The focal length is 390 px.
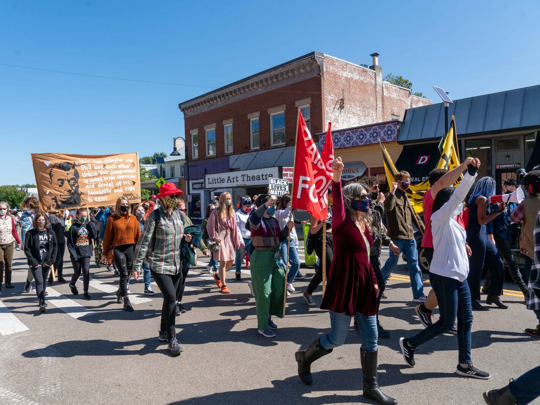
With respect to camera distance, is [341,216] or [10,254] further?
[10,254]

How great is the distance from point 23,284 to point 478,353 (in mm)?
9732

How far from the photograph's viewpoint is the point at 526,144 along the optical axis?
50.4 ft

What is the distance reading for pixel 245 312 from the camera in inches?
249

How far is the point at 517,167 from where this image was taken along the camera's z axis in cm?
1553

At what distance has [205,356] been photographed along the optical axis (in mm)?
4456

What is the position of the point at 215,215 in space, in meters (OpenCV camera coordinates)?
(-1.11, 0.26, 7.95)

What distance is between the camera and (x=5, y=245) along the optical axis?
8.77 meters

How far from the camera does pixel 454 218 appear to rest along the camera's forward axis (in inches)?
153

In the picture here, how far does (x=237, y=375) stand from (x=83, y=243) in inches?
198

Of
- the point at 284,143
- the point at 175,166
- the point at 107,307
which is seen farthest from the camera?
the point at 175,166

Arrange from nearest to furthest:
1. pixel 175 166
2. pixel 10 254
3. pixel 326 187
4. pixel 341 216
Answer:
pixel 341 216 → pixel 326 187 → pixel 10 254 → pixel 175 166

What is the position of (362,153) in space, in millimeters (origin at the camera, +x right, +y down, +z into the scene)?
(4633, -2444, 19613)

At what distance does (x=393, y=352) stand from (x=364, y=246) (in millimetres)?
1737

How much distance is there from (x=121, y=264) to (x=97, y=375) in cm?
306

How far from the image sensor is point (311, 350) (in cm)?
350

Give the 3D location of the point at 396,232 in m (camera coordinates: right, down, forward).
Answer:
(2.00, 0.47, 6.16)

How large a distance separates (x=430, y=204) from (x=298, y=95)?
18.2 m

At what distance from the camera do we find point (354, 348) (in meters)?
4.54

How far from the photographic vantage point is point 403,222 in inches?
243

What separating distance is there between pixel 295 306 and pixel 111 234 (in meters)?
3.55

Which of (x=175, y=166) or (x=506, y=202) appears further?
(x=175, y=166)

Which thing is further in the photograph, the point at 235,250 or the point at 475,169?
the point at 235,250
